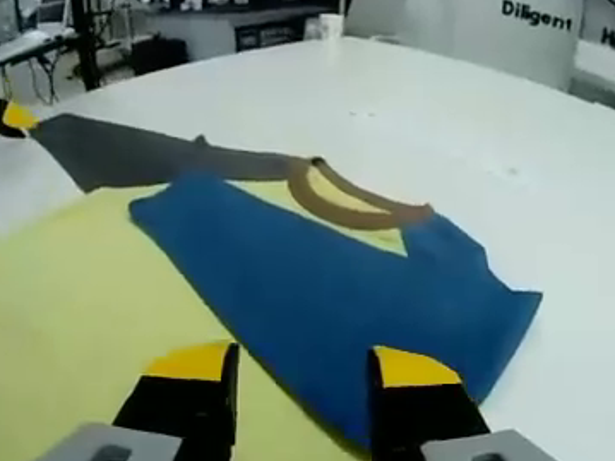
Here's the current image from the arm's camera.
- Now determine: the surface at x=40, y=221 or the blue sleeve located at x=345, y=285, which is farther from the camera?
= surface at x=40, y=221
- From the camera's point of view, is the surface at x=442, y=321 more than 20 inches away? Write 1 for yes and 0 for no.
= 0
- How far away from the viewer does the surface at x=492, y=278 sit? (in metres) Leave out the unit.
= 0.235
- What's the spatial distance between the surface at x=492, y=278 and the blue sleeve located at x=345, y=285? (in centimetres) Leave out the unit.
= 10.7
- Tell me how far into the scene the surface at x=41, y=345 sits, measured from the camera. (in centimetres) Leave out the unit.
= 17.9
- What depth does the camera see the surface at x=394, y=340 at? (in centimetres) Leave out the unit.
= 19.7
